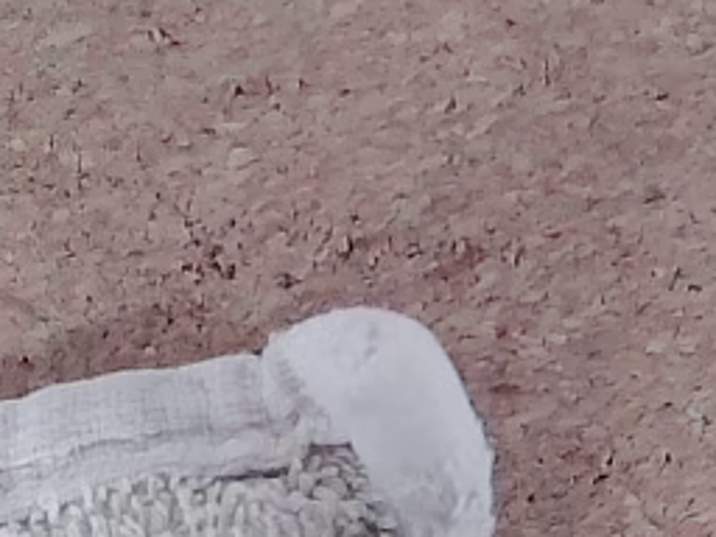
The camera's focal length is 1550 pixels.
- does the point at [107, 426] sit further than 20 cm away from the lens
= No.
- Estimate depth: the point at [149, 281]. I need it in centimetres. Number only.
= 13.2
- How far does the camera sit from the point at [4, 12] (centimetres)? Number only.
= 13.4
